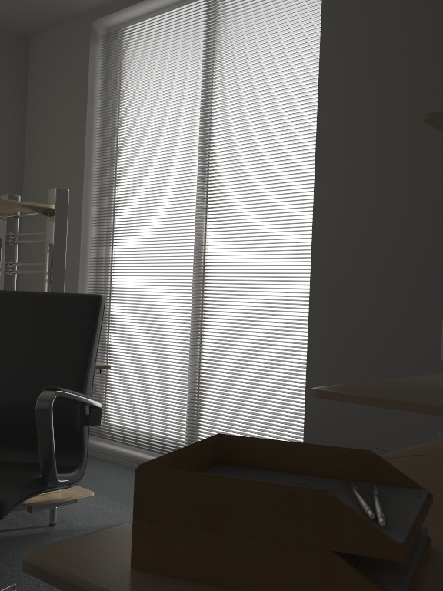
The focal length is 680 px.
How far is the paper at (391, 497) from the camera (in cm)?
82.8
